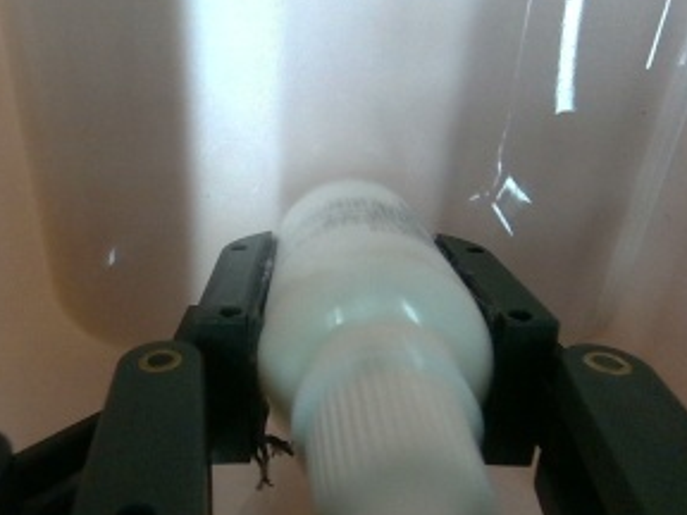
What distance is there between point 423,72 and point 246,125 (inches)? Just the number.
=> 1.5
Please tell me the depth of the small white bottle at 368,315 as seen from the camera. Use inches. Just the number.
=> 2.8
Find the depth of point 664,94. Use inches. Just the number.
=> 4.5
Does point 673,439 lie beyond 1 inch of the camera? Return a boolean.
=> True
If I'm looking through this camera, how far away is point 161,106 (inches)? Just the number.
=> 4.3
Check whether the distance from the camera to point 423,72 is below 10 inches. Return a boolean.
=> True
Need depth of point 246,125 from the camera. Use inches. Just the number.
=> 4.4
